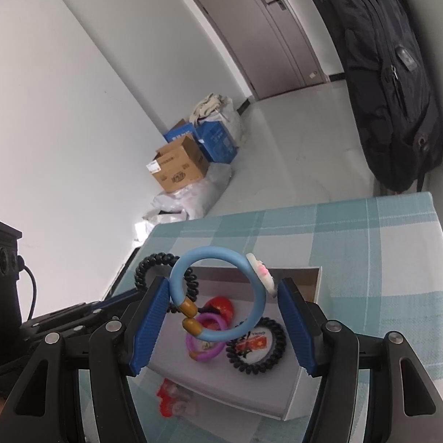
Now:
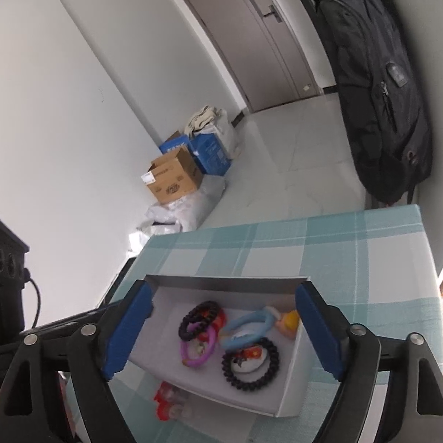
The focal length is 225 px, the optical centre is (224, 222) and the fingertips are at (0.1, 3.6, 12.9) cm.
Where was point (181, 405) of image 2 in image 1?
[185, 401]
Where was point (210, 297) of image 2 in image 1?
[218, 288]
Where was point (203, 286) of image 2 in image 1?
[209, 276]
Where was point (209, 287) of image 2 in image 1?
[215, 278]
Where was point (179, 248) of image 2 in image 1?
[185, 236]
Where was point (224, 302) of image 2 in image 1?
[231, 293]
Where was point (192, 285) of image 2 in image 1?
[198, 276]
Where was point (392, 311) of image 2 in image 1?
[405, 304]
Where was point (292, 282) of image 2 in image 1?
[302, 272]
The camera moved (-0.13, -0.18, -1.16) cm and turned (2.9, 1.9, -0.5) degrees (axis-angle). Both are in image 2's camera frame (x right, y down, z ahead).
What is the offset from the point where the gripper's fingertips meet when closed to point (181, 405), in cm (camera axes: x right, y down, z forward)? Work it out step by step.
In image 1: (185, 401)
Lens distortion: too large to triangulate
Depth by eye ≈ 15.8 cm
Right of the camera ≈ -4.1 cm
Down from the camera ≈ 17.3 cm
Offset = (right, down, depth) - fingertips = (-4.1, 17.3, 15.8) - (0.1, 3.6, 12.9) = (-4.2, 13.7, 2.9) cm
Would the fingertips close on that exact spot? no
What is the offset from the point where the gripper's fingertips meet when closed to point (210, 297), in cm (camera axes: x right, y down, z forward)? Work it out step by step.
In image 1: (218, 288)
Lens distortion: small
With the camera's turn undone = (218, 288) rotated by (-2.9, -1.9, 0.5) degrees = (210, 301)
Disparity in y = 301 - 297 = 4 px, too small to triangulate
Depth by eye ≈ 21.9 cm
Right of the camera ≈ -1.4 cm
Down from the camera ≈ 7.6 cm
Offset = (right, down, depth) - fingertips = (-1.4, 7.6, 21.9) - (0.1, 3.6, 12.9) = (-1.5, 4.0, 9.0) cm
Would the fingertips close on that exact spot? no
